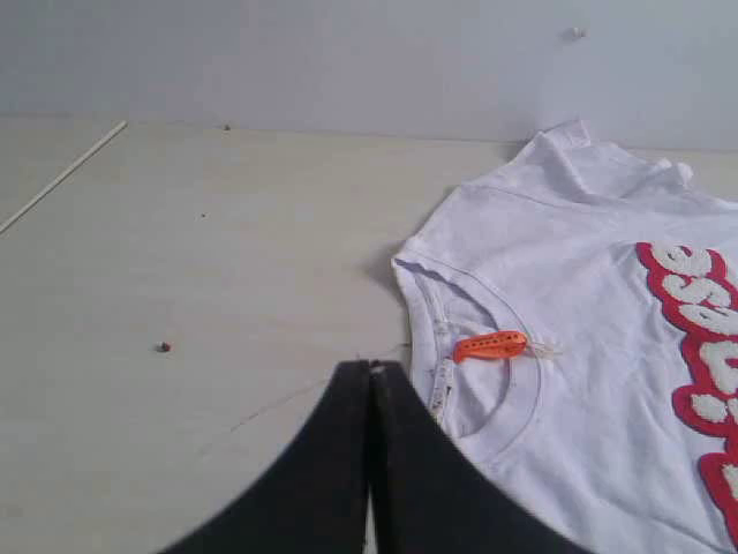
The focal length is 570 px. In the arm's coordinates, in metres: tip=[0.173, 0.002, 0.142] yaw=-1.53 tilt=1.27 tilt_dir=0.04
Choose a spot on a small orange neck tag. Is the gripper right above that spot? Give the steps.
Small orange neck tag: at (490, 344)
Spot straight below the gripper: below the picture
Offset right in the picture ≈ 0.080 m
Offset up in the picture ≈ 0.181 m
Picture right, in the arm's axes = (cos(yaw), sin(yaw)) = (cos(-1.53), sin(-1.53)) = (0.041, -0.999)
Picture up, in the arm's axes = (-sin(yaw), cos(yaw)) = (0.999, 0.041)
Move = offset right × picture right + offset up × picture up = 0.080 × (0.041, -0.999) + 0.181 × (0.999, 0.041) = (0.184, -0.072) m
New position = tip + move = (0.173, 0.002) + (0.184, -0.072) = (0.357, -0.070) m
Length of the move = √(0.184² + (-0.072)²) = 0.198 m
Lined up (within 0.02 m)? 0.198 ≥ 0.02, so no
